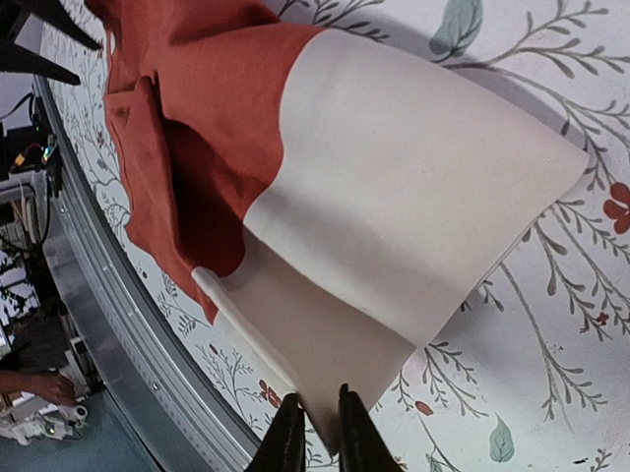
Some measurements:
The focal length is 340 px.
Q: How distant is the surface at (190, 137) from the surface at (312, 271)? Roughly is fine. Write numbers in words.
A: seventy-six millimetres
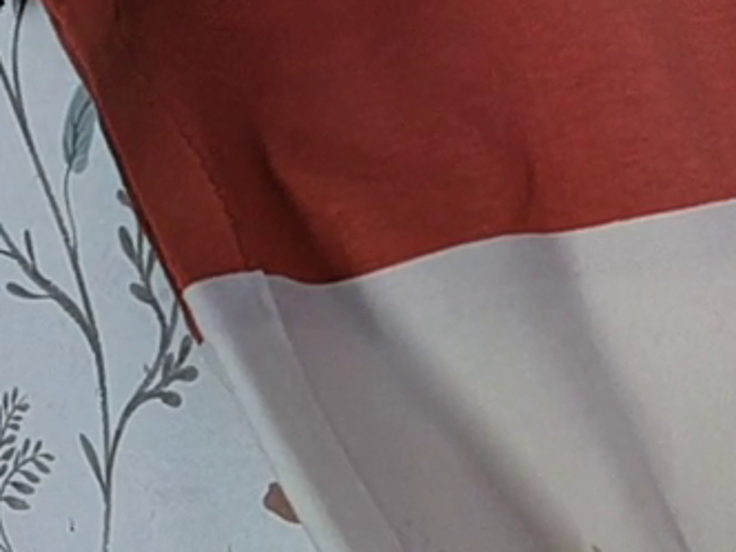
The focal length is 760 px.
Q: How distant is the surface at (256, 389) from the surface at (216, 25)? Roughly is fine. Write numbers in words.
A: sixty-nine millimetres
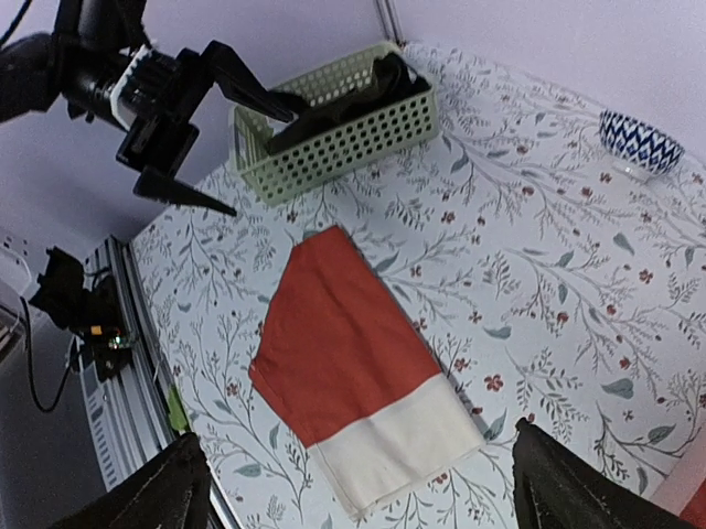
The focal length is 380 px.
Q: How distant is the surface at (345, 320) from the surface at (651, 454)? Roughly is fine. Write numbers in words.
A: three hundred twenty-nine millimetres
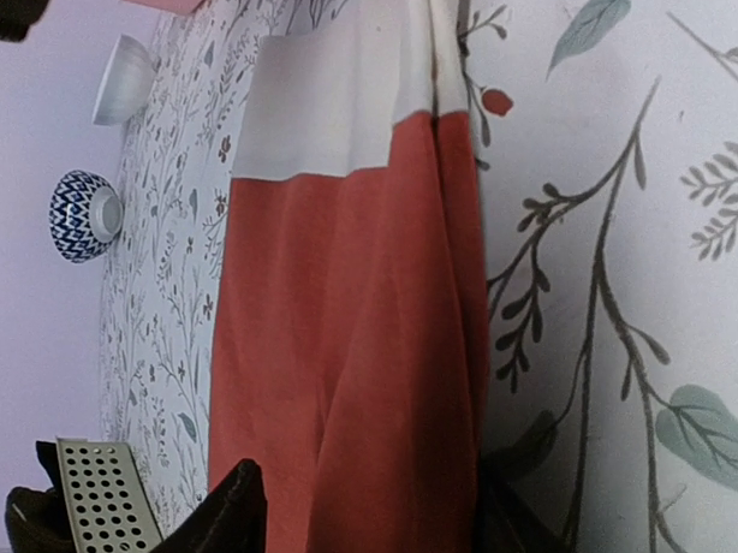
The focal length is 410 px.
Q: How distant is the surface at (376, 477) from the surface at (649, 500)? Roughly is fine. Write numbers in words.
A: sixty-three millimetres
